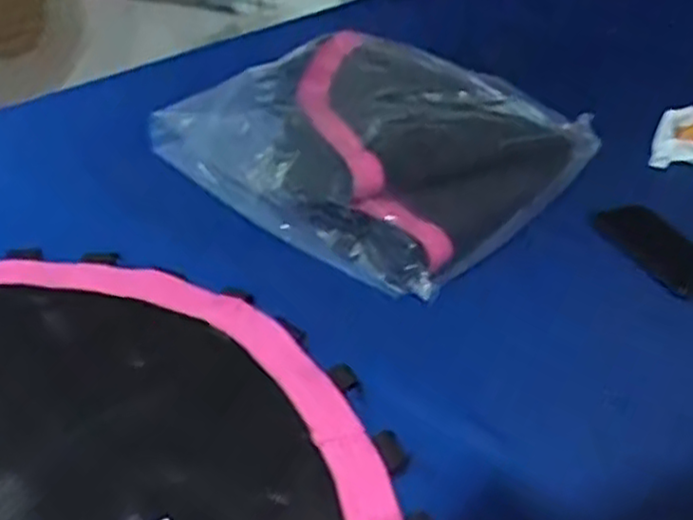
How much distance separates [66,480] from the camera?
524mm

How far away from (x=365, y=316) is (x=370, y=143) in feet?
0.846

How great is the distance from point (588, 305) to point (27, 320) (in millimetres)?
564

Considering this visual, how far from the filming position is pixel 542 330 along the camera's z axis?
807 millimetres

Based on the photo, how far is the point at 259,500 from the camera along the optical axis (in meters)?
0.520

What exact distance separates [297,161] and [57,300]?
276 millimetres

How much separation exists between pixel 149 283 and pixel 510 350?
0.400m

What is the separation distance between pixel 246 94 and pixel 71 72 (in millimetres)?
1911

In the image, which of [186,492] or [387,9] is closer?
[186,492]

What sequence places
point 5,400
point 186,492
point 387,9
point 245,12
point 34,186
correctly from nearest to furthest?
1. point 186,492
2. point 5,400
3. point 34,186
4. point 387,9
5. point 245,12

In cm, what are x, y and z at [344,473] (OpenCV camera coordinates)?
(-0.2, 15.7, 54.1)

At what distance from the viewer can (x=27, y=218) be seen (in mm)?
924

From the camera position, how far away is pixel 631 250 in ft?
2.513

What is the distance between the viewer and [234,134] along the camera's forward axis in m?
0.819

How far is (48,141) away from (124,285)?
0.437 meters

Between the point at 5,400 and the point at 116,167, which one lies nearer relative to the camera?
the point at 5,400

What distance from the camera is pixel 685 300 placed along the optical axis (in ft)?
2.342

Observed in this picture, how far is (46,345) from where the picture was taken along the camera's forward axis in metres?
0.630

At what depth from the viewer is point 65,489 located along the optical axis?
20.44 inches

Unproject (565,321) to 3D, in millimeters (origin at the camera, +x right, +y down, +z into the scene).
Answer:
(242, 68, 818)

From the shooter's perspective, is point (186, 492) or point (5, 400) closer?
point (186, 492)

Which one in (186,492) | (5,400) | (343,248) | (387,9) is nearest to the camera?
(186,492)

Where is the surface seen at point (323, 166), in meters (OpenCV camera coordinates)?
(-0.024, -0.096, 0.763)
